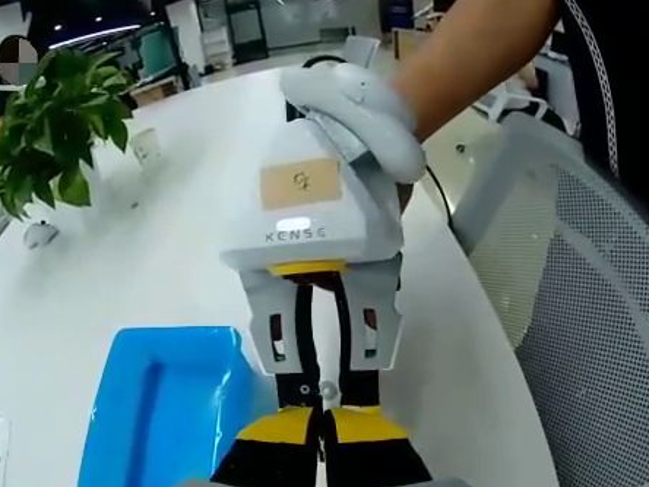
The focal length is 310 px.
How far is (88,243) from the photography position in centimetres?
42.5

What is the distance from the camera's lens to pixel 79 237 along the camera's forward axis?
0.445 m

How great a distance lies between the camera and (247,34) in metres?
5.154

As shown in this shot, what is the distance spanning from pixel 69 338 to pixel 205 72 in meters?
6.726

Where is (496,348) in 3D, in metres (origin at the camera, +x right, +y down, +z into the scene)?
(0.151, 0.089, 0.229)

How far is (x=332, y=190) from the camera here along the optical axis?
0.311 ft

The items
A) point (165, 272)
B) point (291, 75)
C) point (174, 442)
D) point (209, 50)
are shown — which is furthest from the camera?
point (209, 50)

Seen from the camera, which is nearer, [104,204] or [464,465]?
[464,465]

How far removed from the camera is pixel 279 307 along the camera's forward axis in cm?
16.0

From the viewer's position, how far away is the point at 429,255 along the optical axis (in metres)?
0.322

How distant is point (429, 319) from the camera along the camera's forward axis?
0.262 meters

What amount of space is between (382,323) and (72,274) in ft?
1.590

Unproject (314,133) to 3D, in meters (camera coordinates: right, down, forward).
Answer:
(-0.003, -0.038, 0.102)

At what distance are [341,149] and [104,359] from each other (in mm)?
328

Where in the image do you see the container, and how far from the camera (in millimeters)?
(160,416), 208 millimeters

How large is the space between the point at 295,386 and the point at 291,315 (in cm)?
4.1

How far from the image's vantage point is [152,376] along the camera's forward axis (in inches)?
9.33

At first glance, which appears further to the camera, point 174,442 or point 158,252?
point 158,252

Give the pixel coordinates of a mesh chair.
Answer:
(620, 357)
